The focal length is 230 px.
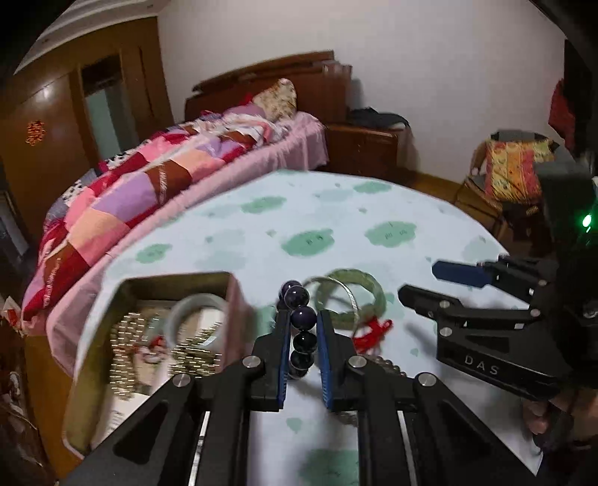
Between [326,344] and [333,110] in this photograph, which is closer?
[326,344]

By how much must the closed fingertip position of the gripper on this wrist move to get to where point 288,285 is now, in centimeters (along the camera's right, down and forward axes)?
(-0.8, -1.7, 2.1)

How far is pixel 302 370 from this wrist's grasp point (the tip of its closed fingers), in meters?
0.031

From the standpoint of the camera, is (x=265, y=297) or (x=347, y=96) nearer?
(x=265, y=297)

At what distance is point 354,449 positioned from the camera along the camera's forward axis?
0.382 feet

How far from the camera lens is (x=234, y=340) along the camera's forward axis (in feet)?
0.555

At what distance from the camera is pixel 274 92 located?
1433 millimetres

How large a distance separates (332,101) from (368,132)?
38.4 centimetres

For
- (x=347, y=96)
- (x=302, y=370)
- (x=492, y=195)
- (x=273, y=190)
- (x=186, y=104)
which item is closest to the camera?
(x=302, y=370)

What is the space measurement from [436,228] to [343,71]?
5.304ft

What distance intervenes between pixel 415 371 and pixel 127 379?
0.262 m

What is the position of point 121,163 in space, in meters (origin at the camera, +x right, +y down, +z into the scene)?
(-0.921, -0.482, 0.834)

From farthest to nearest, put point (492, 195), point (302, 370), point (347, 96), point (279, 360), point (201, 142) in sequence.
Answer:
point (347, 96), point (201, 142), point (492, 195), point (302, 370), point (279, 360)

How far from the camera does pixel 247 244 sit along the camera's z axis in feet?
0.972

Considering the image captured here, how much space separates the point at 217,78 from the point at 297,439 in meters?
2.742

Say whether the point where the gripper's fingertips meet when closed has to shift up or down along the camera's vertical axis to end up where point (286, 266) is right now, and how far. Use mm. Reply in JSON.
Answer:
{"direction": "up", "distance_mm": 25}

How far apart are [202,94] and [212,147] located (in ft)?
5.744

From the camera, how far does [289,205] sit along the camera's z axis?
34.9 cm

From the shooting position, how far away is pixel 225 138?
1097 mm

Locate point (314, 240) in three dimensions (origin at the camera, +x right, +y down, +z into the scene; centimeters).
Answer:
(1.6, -2.1, 28.6)

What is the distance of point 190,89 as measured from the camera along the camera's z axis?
2.142 meters

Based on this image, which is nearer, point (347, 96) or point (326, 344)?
point (326, 344)

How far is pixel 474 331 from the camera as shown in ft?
0.291

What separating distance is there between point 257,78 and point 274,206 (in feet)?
6.501

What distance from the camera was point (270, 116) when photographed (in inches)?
55.75

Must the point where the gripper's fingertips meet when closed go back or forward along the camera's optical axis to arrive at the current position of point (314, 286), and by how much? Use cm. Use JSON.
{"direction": "forward", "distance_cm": 10.5}

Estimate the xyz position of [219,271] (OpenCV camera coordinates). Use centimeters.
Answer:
(-7.4, 1.3, 20.0)
